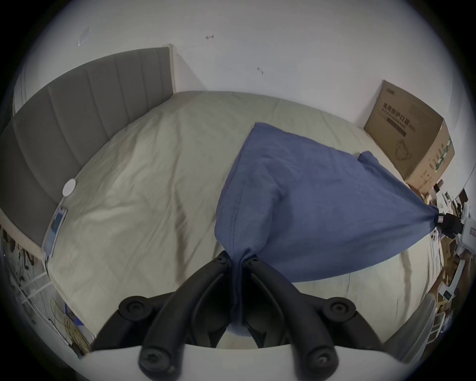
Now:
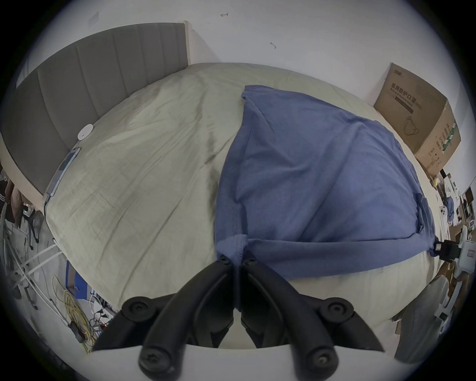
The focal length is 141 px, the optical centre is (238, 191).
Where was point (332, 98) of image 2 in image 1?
[320, 138]
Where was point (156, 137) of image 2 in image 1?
[131, 231]
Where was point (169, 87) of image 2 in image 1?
[145, 137]
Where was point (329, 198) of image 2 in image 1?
hidden
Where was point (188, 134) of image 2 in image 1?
[160, 234]
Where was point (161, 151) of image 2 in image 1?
[138, 254]
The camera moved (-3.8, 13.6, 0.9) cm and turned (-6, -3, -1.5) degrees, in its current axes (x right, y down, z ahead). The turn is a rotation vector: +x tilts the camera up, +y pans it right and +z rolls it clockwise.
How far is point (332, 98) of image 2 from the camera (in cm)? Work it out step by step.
Same point in image 1: (320, 138)
Lens distortion: too large to triangulate
Estimated depth ≈ 39.8 cm
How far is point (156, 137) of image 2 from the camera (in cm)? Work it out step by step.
Same point in image 1: (131, 231)
Lens distortion: too large to triangulate
Estimated depth ≈ 20.1 cm
